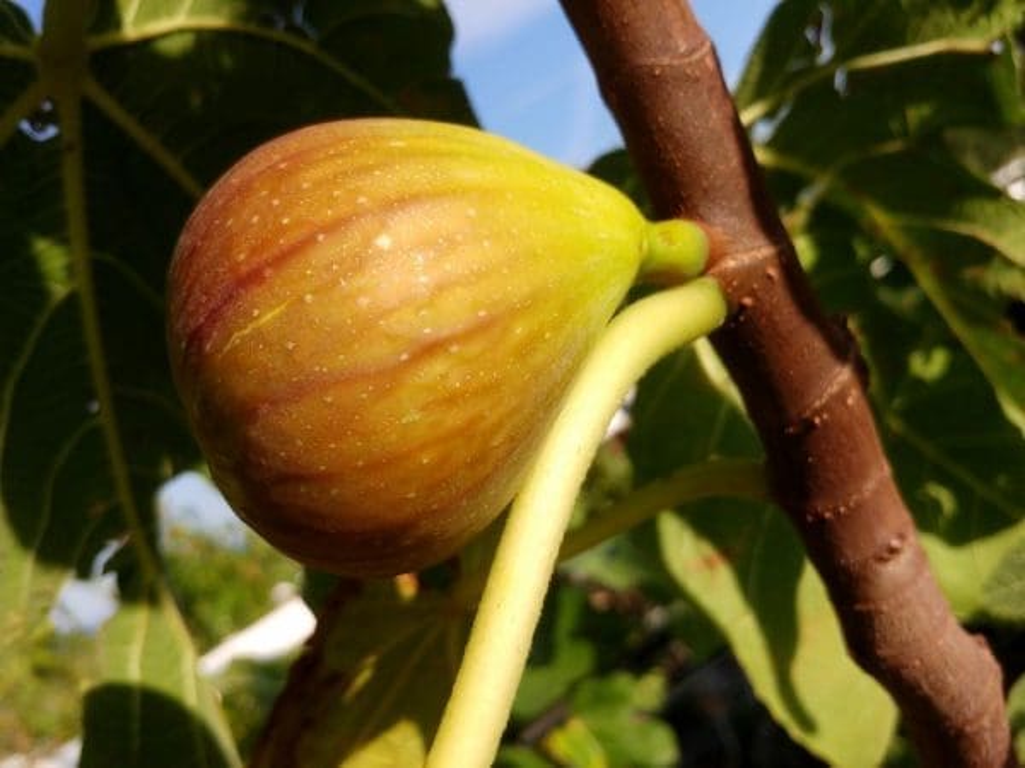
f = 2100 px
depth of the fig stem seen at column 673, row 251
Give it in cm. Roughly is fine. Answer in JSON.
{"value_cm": 24}
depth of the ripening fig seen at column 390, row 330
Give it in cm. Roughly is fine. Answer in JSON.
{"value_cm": 21}
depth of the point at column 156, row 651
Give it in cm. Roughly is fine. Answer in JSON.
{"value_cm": 31}
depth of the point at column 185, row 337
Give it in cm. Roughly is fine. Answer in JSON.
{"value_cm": 22}
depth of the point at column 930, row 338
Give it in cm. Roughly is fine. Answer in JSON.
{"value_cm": 32}
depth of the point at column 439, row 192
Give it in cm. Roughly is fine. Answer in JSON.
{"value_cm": 22}
